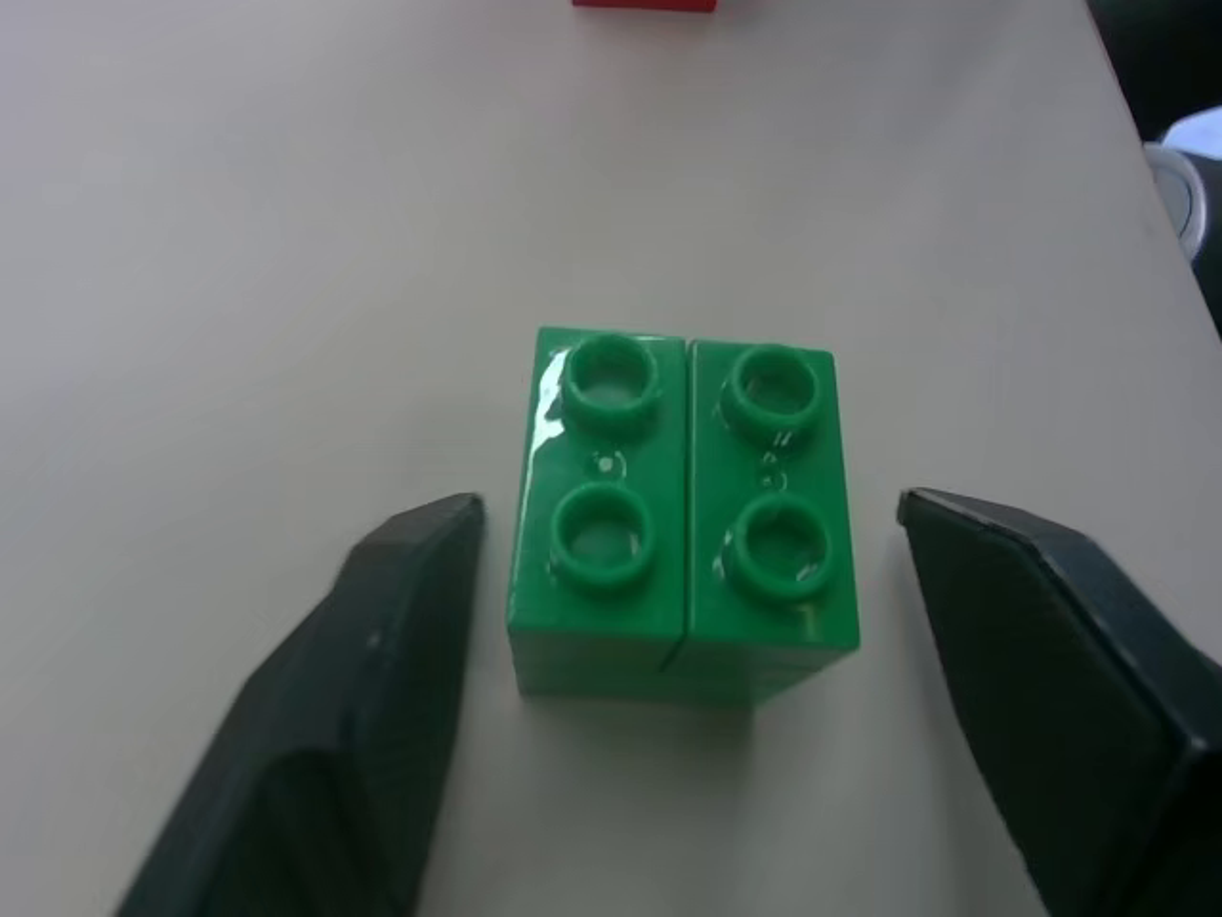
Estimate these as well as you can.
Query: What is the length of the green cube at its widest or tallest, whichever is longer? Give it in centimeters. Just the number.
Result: 4.1
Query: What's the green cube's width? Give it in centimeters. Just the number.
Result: 1.7
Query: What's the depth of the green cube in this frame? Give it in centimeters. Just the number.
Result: 7.8
